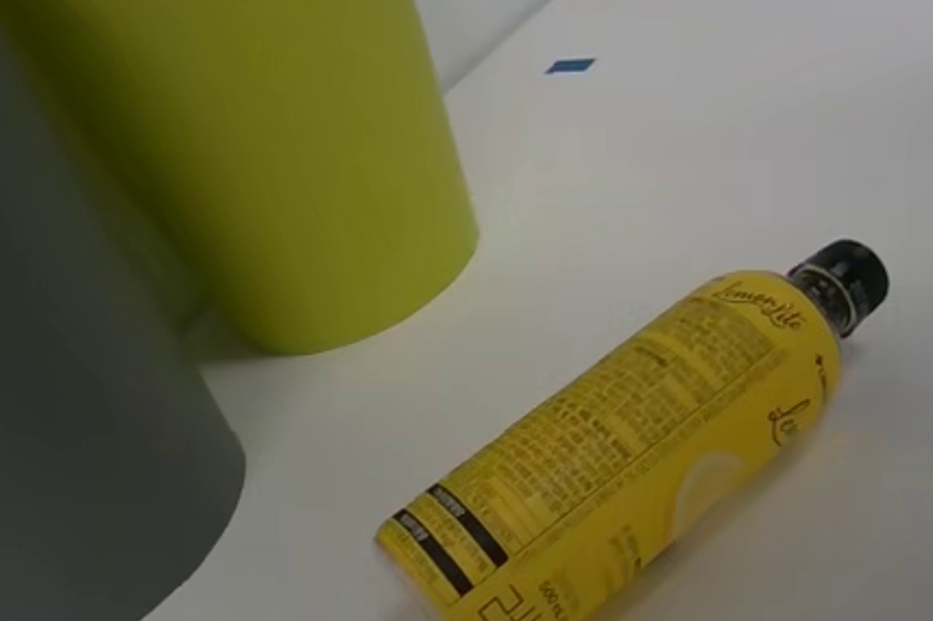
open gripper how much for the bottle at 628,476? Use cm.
6.1 centimetres
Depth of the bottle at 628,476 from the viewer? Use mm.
260 millimetres
